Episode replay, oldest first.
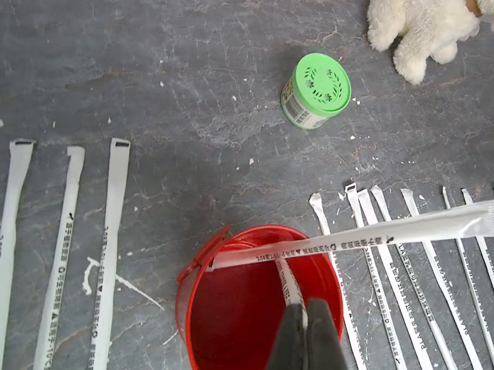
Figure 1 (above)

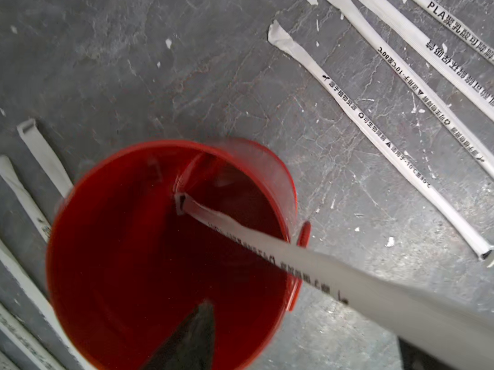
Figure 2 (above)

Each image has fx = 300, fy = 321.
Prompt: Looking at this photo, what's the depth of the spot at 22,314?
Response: approx. 28.0 cm

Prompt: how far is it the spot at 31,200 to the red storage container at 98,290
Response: approx. 14.7 cm

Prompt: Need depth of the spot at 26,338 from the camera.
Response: approx. 27.9 cm

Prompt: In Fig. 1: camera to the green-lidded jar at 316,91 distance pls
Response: approx. 30.5 cm

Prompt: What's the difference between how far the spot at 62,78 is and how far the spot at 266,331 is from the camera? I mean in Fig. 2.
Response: approx. 12.2 cm

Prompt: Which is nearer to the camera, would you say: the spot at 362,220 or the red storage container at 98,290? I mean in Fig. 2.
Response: the red storage container at 98,290

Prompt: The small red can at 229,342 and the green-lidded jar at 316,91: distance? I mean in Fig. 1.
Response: approx. 22.9 cm

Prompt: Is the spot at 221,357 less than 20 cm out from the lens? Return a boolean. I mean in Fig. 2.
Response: true

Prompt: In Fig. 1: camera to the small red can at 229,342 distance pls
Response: approx. 27.0 cm

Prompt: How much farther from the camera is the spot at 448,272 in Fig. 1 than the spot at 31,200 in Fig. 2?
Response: 8.9 cm

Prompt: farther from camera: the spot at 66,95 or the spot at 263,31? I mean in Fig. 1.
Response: the spot at 263,31

